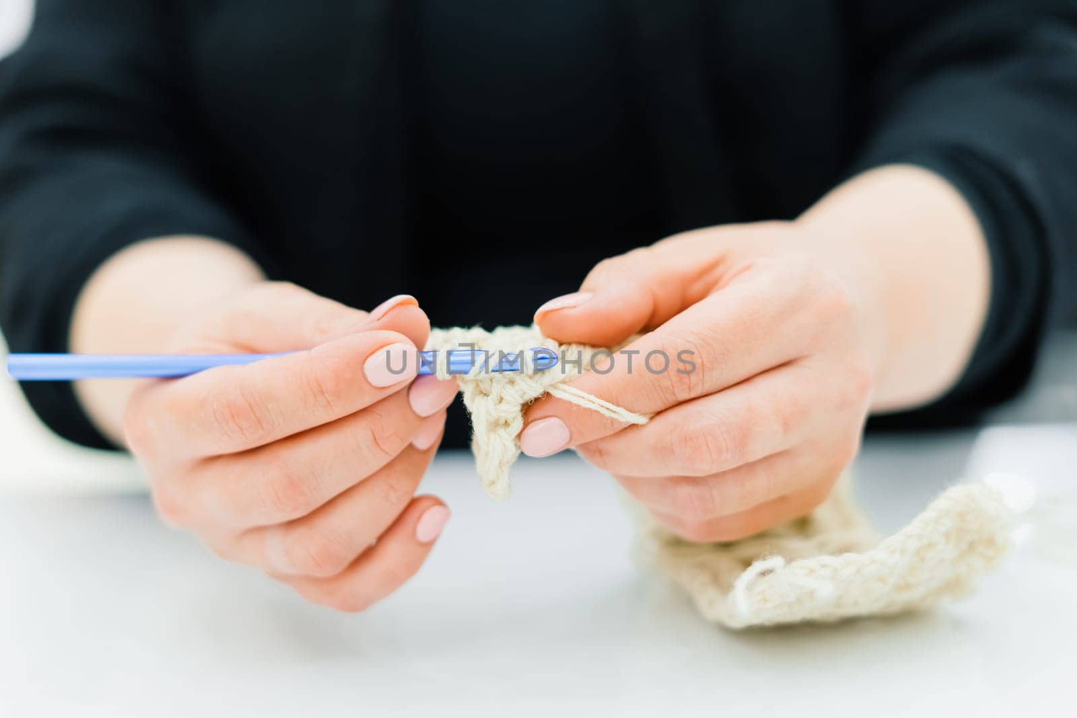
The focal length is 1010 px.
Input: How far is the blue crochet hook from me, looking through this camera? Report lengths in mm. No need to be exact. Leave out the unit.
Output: 274
